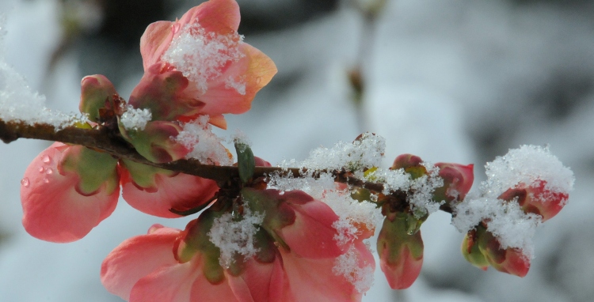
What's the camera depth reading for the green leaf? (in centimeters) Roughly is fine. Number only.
11
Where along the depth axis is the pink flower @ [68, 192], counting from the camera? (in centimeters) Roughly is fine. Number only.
12
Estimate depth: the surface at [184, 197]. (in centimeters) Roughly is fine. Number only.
12
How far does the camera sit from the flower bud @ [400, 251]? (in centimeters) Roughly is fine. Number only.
12
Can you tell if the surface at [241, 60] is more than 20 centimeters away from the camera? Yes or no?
no
